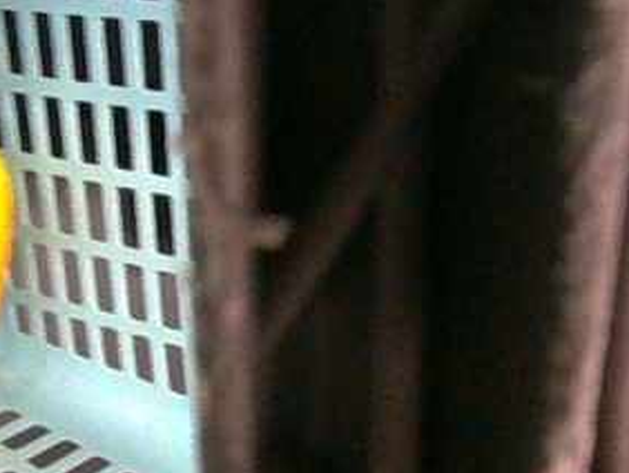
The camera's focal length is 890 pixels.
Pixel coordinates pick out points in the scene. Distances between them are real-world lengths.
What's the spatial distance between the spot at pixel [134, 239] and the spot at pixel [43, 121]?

About 52 millimeters.

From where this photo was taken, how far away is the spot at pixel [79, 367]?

About 344 millimeters.

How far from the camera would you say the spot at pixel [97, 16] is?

About 287 millimeters.

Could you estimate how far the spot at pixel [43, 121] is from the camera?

About 316 millimeters.

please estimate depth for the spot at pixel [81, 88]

About 300 millimeters.

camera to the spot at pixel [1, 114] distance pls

About 326 millimeters.

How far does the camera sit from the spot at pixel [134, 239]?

About 309 millimeters.

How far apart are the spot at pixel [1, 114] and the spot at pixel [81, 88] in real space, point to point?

About 44 millimeters.

